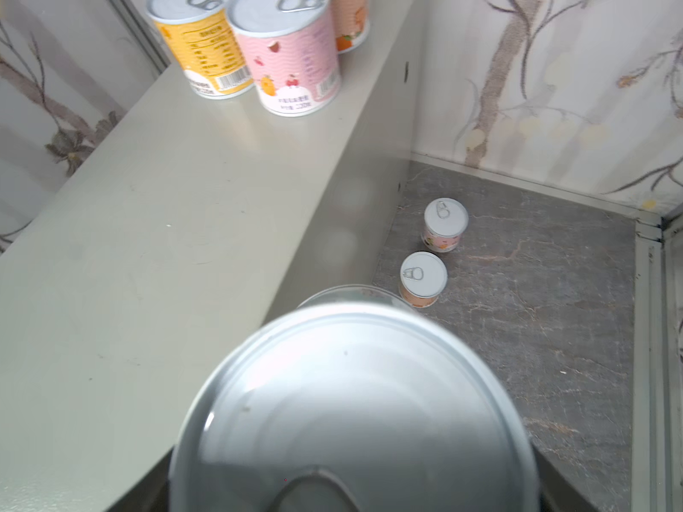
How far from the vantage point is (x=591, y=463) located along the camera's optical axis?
398mm

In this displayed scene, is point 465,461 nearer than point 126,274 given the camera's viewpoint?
Yes

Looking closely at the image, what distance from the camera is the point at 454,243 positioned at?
1.715 ft

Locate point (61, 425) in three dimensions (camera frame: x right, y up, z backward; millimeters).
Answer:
(-156, -88, -171)

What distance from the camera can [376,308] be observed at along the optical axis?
7.3cm

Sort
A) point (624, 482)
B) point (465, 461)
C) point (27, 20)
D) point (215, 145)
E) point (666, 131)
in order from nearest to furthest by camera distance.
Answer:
point (465, 461)
point (215, 145)
point (624, 482)
point (666, 131)
point (27, 20)

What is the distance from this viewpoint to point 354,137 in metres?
0.23

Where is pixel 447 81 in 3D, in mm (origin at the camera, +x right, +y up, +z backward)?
(194, 299, -511)

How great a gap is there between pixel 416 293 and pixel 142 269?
0.37 meters

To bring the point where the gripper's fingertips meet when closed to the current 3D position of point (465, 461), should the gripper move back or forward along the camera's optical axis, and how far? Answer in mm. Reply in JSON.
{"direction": "back", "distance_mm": 30}

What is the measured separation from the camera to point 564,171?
21.85 inches

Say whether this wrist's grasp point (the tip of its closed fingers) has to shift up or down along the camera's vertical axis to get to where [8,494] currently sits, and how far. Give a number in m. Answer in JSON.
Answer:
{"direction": "down", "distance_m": 0.067}

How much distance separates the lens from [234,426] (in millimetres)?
71

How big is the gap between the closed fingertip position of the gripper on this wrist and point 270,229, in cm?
13.4

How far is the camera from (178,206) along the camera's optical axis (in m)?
0.22

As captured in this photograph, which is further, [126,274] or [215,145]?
[215,145]

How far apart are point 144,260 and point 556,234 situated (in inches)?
24.83

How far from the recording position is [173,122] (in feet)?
0.85

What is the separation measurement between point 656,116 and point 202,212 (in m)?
0.65

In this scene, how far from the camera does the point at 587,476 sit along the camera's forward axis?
0.39 meters

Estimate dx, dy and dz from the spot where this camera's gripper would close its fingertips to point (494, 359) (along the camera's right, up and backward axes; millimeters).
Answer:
(245, -109, -367)

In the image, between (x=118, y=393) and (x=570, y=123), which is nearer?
(x=118, y=393)

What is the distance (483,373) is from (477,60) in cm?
55.1

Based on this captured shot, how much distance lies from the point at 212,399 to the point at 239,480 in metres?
0.02

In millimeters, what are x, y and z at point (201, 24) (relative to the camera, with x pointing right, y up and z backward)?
(-103, 160, -211)

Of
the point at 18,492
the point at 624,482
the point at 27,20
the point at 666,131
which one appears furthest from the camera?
the point at 27,20

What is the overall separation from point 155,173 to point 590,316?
628 mm
